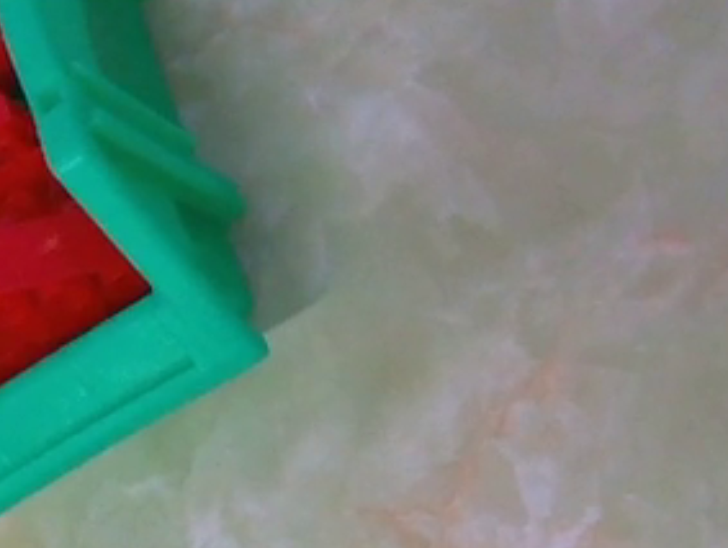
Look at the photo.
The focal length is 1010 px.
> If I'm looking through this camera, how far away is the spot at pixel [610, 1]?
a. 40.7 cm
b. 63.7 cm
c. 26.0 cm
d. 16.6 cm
c. 26.0 cm
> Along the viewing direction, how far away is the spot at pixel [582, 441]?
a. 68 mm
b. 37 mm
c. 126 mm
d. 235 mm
d. 235 mm
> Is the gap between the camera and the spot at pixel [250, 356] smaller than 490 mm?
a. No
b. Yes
b. Yes
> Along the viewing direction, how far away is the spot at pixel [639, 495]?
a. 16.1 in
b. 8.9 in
b. 8.9 in
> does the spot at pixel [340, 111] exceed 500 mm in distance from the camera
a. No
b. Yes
a. No
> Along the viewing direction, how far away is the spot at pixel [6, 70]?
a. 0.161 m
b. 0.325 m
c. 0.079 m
b. 0.325 m
